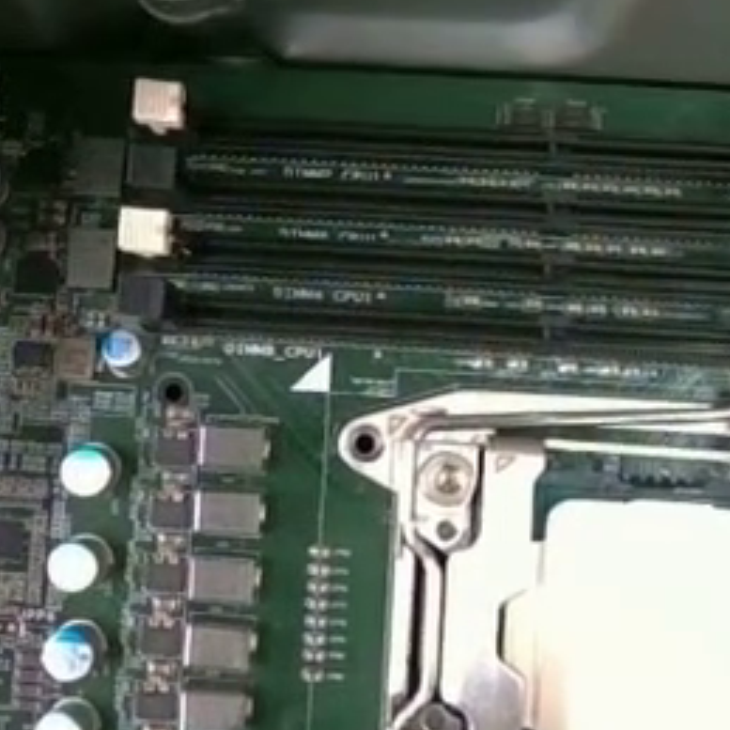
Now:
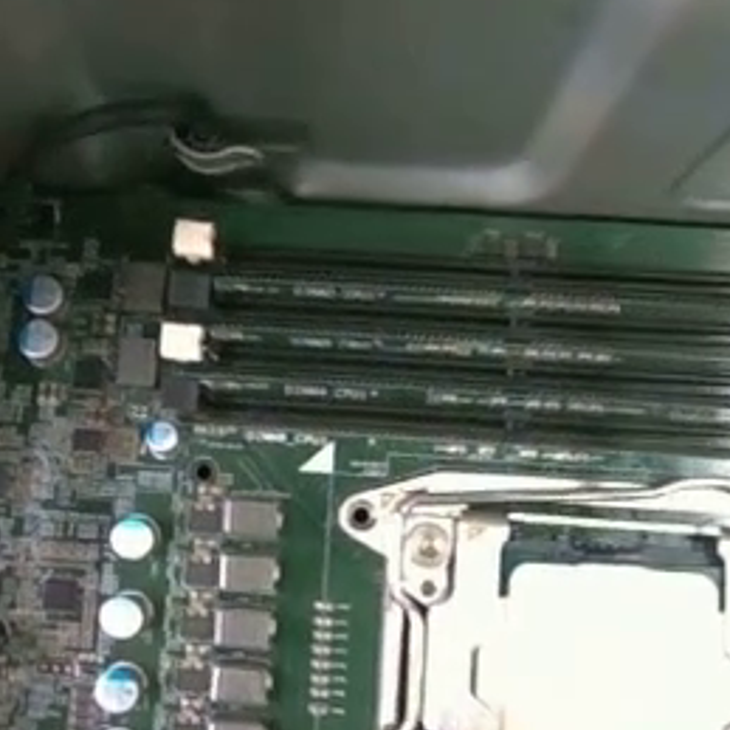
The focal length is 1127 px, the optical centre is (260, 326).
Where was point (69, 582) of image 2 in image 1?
[11, 524]
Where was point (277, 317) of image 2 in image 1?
[263, 203]
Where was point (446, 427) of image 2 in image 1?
[469, 336]
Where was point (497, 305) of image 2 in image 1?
[531, 188]
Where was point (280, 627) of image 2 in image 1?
[266, 577]
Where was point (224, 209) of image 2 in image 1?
[196, 72]
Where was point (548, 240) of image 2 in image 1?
[592, 110]
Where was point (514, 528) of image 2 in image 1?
[550, 457]
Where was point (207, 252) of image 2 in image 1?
[174, 120]
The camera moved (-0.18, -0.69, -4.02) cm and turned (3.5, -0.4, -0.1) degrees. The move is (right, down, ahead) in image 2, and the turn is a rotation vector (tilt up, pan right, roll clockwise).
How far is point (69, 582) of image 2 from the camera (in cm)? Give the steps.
Same point in image 1: (11, 524)
Lens distortion: small
Without the rotation = (11, 524) rotated by (-3.5, 0.4, 0.1) degrees = (16, 595)
Parallax in x = 16 - 69 = -53 px
Pixels from centre = 16 - 260 = -244 px
Depth = (focal length * move right - pixels from centre * move ahead) / parallax = (1127 * (-0.18) - (-244) * (-4.02)) / (-53) = (-202.86 - 980.88) / (-53) = -1183.74 / (-53) = 22.3 cm
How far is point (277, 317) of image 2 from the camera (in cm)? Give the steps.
Same point in image 1: (263, 203)
Lens distortion: small
Without the rotation = (263, 203) rotated by (-3.5, 0.4, 0.1) degrees = (271, 272)
Parallax in y = 272 - 317 = -45 px
Pixels from centre = 272 - 326 = -54 px
Depth = (focal length * move down - pixels from centre * move ahead) / parallax = (1127 * (-0.69) - (-54) * (-4.02)) / (-45) = (-777.63 - 217.08) / (-45) = -994.71 / (-45) = 22.1 cm
